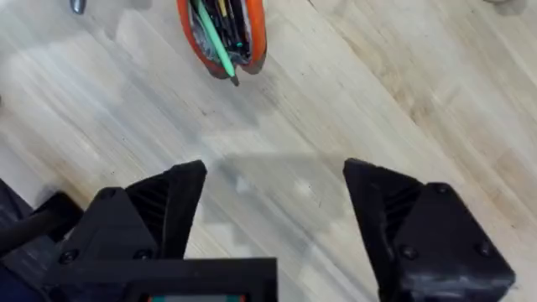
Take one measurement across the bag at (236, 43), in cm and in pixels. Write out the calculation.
Real span: about 8.5 cm
Endpoints: (188, 43), (266, 43)
Span in pixels = 266 - 188 = 78 px
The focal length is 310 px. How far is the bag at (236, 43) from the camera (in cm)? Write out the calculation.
Depth = focal length * real span / span in pixels = 310 * 8.5 / 78 = 33.8 cm
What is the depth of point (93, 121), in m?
0.39
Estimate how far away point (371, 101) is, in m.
0.43
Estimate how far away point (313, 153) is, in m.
0.43
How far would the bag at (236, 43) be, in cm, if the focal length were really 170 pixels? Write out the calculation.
Depth = focal length * real span / span in pixels = 170 * 8.5 / 78 = 18.5 cm
